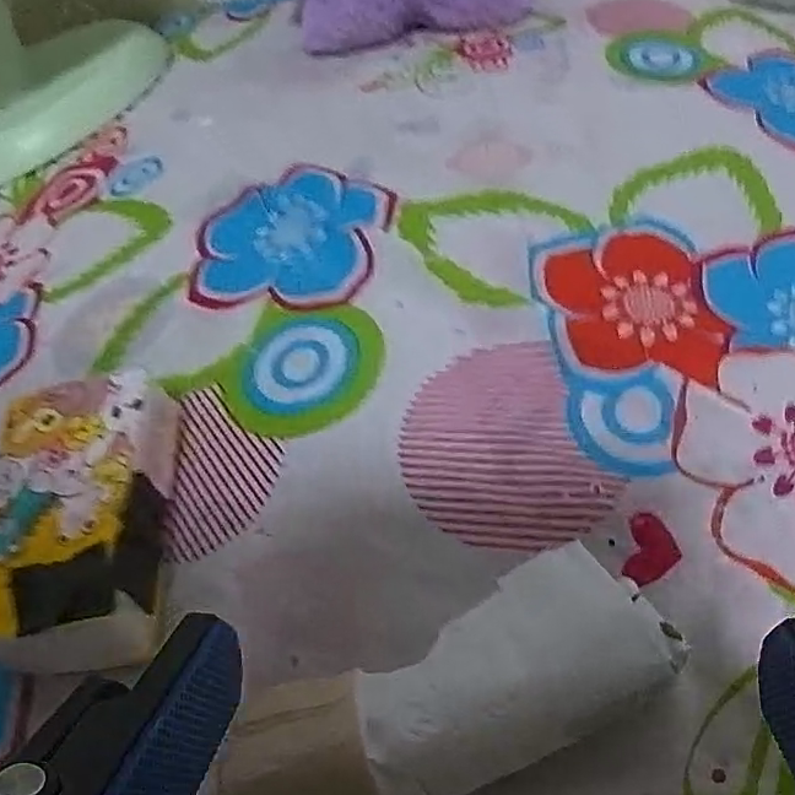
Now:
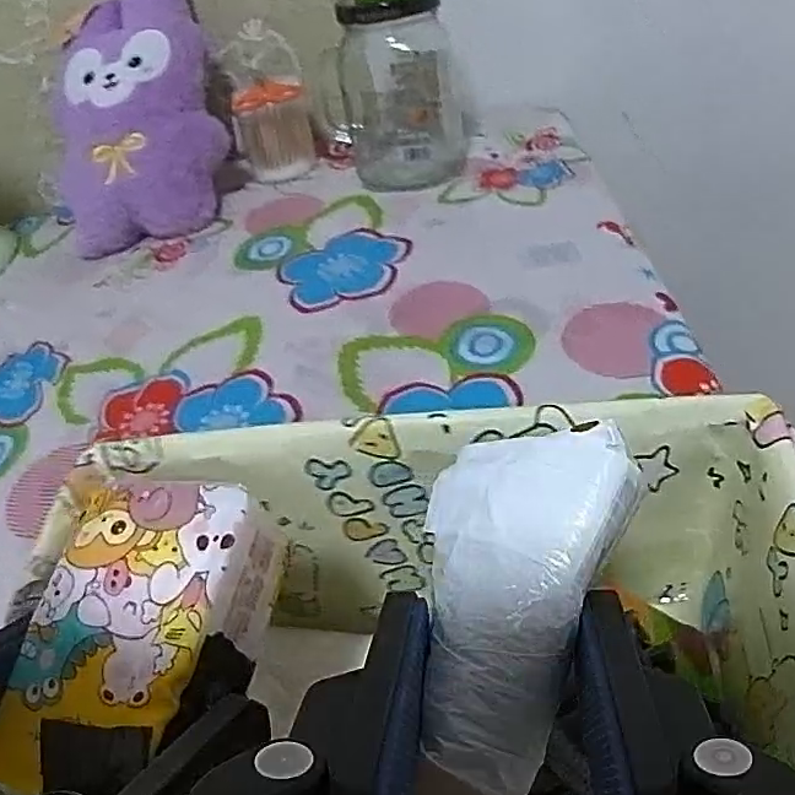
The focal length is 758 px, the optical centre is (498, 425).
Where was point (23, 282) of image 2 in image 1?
[210, 89]
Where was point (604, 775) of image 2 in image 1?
on the gripper
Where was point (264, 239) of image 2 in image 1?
[641, 45]
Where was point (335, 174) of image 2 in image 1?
out of view
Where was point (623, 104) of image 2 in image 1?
out of view
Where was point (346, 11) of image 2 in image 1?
out of view
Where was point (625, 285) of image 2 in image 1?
out of view
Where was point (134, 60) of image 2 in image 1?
out of view
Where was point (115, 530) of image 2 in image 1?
moved
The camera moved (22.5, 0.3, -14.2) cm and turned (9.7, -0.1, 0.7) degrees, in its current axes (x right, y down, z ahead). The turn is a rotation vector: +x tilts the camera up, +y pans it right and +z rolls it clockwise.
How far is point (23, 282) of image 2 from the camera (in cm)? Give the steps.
In image 1: (210, 89)
Lens distortion: too large to triangulate
Depth by eye ≈ 50.2 cm
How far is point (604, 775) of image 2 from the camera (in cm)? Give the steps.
In image 1: it moves with the camera, so can't triangulate
Depth by eye ≈ 8.4 cm
